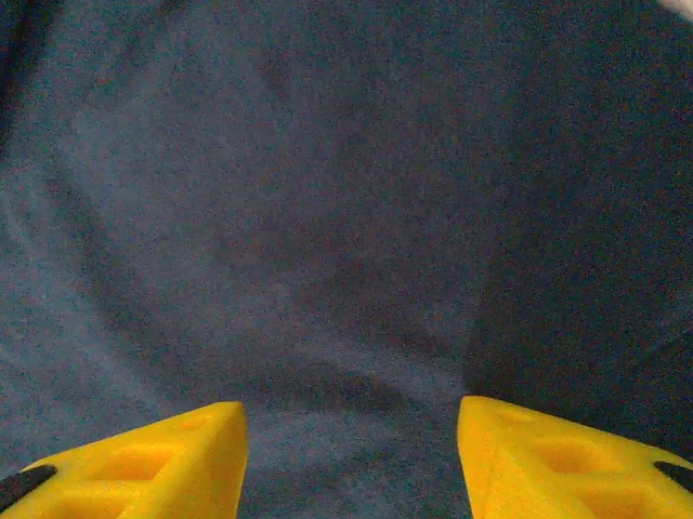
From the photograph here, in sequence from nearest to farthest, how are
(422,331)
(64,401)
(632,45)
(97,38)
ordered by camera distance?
(632,45)
(422,331)
(97,38)
(64,401)

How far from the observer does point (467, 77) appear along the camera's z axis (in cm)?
9.4

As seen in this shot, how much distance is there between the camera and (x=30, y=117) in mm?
160

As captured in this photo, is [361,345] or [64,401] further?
[64,401]

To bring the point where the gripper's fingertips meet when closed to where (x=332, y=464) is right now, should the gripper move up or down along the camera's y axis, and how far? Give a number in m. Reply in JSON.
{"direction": "down", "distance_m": 0.024}

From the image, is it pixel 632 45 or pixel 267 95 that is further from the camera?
pixel 267 95

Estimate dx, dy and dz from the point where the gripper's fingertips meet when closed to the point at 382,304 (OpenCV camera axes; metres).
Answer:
(0.008, -0.024, 0.016)

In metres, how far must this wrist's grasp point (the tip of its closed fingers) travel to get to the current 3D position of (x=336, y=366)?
0.025

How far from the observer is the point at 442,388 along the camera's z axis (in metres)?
0.105

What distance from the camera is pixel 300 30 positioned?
10.9 cm

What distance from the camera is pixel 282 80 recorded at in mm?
113

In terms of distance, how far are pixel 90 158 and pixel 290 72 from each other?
86mm

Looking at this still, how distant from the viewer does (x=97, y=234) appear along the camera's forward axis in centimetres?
15.2

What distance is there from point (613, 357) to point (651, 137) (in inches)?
1.77

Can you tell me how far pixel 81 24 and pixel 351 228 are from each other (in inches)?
4.74

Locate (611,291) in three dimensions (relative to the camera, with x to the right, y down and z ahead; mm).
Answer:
(55, 7, 87)

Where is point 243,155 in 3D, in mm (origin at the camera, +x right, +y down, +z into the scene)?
(-30, -30, 121)

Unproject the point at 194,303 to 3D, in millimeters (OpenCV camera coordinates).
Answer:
(-50, 14, 137)

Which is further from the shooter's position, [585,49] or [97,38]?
[97,38]

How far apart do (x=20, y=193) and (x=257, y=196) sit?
0.117 m

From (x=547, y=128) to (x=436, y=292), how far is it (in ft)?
0.143

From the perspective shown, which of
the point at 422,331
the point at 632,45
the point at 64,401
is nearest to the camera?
the point at 632,45

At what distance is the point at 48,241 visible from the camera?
16.6 centimetres

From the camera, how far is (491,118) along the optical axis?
93 millimetres

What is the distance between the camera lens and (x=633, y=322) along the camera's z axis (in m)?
0.086

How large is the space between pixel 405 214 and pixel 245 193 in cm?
4.9

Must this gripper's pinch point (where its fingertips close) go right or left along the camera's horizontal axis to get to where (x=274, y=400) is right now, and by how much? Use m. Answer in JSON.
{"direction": "left", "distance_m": 0.023}
